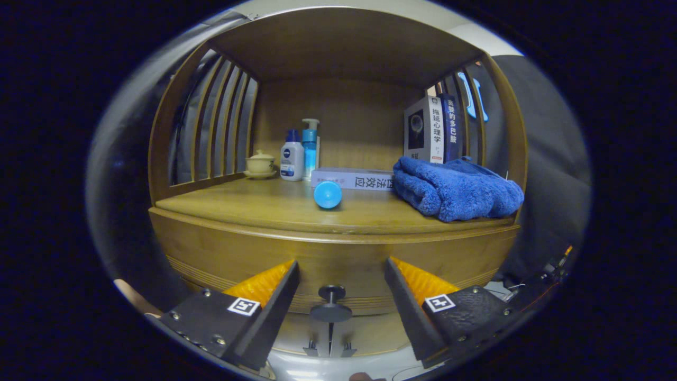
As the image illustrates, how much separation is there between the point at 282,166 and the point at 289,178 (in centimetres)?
3.7

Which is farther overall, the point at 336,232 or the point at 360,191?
the point at 360,191

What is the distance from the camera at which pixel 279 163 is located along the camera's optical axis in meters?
0.473

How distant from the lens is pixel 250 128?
0.421 metres

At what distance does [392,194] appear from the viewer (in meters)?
0.292

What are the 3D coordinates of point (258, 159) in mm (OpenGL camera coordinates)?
(-202, 106, -370)

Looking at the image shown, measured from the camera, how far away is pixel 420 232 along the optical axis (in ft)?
0.507

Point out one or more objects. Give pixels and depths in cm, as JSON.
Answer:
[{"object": "brown wooden table", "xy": [254, 203], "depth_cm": 19.6}, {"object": "folded fluffy blue towel", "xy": [456, 189], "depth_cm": 15.0}, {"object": "blue pump bottle", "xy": [309, 145], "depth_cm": 38.9}, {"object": "small cream lidded teacup", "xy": [261, 163], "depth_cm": 37.8}, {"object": "pale flat book", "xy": [351, 178], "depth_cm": 32.6}]

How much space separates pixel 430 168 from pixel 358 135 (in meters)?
0.322

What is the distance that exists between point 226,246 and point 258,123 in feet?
1.513

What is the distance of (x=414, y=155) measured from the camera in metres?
0.395

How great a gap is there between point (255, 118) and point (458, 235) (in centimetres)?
58.3

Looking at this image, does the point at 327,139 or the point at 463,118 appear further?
the point at 327,139

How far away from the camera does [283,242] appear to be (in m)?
0.136

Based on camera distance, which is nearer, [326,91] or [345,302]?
[345,302]

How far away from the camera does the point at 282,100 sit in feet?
1.389

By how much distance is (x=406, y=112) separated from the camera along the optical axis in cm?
42.1

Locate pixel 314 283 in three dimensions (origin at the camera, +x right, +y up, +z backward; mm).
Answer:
(-27, -94, -145)
